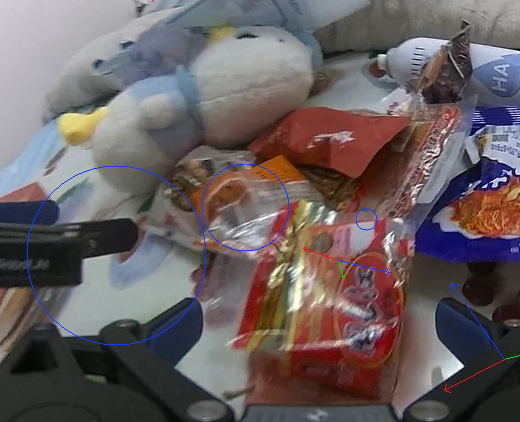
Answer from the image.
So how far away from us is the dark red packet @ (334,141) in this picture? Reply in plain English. That's 9.4 inches.
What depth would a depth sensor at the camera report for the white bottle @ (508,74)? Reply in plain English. The camera is 9.4 inches from the white bottle @ (508,74).
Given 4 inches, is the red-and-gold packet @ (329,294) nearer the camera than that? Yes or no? no
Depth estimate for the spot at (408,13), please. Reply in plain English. I'd say 14.6 inches.
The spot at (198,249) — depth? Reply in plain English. Approximately 10.4 inches.
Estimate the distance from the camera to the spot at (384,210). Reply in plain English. The depth is 8.0 inches.
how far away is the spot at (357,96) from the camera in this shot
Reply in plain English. It's roughly 14.5 inches from the lens.
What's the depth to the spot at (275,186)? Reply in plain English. Somewhere near 9.0 inches.
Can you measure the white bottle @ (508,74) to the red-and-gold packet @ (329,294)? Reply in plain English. About 9.0 inches.
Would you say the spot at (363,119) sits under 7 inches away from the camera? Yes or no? no
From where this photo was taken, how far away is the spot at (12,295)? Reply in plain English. Approximately 12.9 inches.
